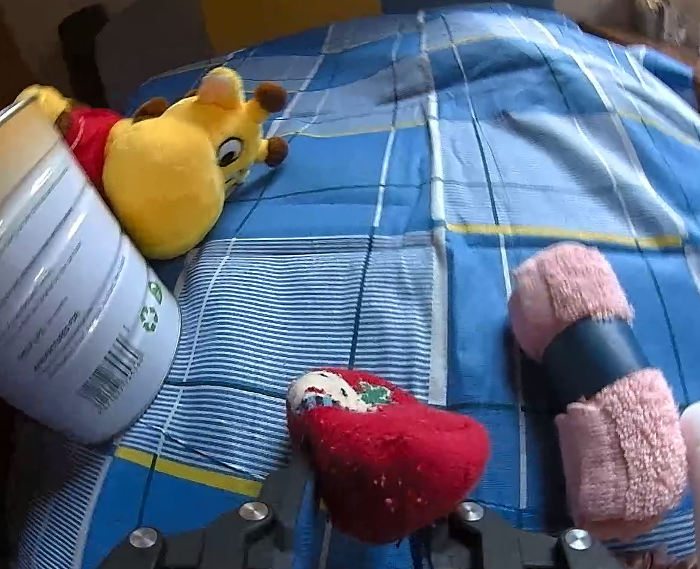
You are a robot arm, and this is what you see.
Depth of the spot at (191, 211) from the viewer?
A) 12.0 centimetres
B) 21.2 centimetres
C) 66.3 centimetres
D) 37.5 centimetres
B
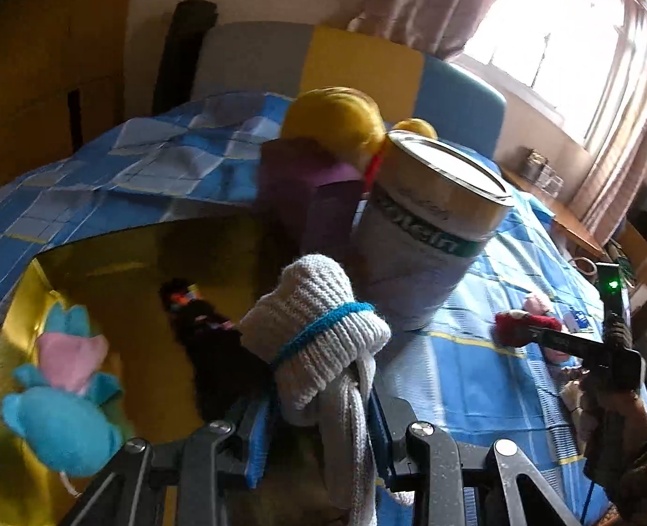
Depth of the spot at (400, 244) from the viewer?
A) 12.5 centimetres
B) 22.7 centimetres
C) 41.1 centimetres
B
